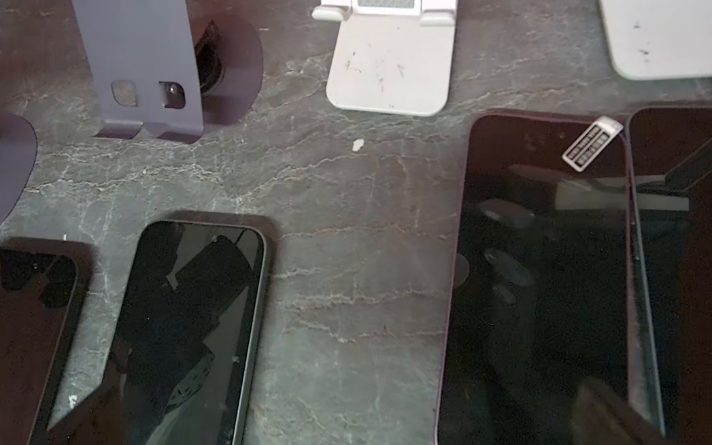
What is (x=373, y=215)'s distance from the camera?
0.761ft

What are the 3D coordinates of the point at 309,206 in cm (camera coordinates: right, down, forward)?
(-2.4, -0.9, 23.8)

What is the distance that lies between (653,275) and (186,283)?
207mm

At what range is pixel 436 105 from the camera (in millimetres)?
234

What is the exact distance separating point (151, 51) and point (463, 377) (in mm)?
199

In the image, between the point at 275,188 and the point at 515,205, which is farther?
the point at 275,188

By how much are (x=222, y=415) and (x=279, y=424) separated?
0.025m

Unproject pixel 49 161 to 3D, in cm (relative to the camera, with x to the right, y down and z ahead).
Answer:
(-18.7, -3.5, 27.2)

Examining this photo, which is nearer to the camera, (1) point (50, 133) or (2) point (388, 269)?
(2) point (388, 269)

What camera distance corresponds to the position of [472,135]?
22.4cm

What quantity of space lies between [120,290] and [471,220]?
0.597 ft

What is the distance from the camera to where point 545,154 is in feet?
0.709

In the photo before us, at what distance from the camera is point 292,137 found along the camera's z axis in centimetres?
25.0

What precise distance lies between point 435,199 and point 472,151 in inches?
1.11

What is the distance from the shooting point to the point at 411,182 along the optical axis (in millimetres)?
234

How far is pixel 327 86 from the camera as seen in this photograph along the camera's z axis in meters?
0.255

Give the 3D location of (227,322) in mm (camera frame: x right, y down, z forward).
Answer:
(-60, 42, 219)

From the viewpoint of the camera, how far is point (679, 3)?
22.7 centimetres

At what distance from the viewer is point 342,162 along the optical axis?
0.242 m

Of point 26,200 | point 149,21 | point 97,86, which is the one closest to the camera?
point 149,21

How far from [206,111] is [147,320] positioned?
0.112 metres

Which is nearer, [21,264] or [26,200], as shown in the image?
[21,264]

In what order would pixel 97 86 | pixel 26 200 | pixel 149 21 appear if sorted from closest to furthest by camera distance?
pixel 149 21
pixel 97 86
pixel 26 200
